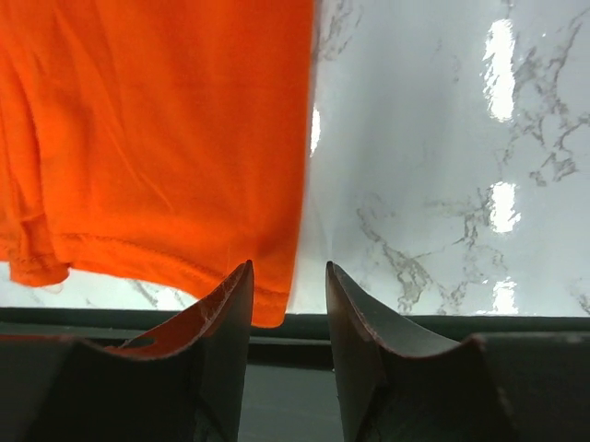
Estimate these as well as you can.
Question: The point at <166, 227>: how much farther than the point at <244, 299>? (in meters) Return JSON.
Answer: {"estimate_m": 0.049}

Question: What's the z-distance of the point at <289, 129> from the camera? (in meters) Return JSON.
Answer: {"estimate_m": 0.131}

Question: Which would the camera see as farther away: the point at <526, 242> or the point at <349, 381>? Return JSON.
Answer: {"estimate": "point at <526, 242>"}

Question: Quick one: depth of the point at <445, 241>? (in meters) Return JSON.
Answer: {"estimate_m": 0.136}

